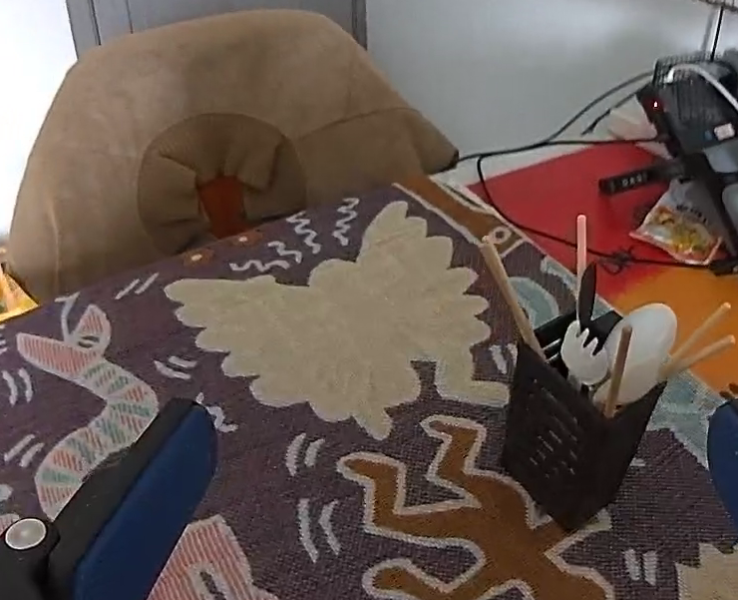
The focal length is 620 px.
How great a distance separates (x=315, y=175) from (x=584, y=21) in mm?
644

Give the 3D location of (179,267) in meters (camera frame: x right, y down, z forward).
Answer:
(-0.191, -0.029, 0.597)

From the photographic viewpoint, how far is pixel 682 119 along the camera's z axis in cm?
53.5

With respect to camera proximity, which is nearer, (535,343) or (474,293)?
(535,343)

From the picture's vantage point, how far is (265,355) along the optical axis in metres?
0.503

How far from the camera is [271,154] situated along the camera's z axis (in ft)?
2.452

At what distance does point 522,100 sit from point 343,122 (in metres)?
0.696

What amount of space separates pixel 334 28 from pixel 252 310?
398 mm

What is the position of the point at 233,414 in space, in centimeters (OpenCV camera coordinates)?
(-10.5, 8.9, 46.0)

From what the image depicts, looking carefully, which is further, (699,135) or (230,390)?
(699,135)

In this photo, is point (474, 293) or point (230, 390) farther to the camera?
point (474, 293)

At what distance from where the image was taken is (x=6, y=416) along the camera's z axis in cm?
45.8

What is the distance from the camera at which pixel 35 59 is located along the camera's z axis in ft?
4.632

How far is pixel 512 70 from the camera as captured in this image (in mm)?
1261

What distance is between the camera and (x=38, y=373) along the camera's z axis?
0.493 meters

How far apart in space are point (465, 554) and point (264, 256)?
350 mm

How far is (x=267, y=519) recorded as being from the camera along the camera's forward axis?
1.287ft
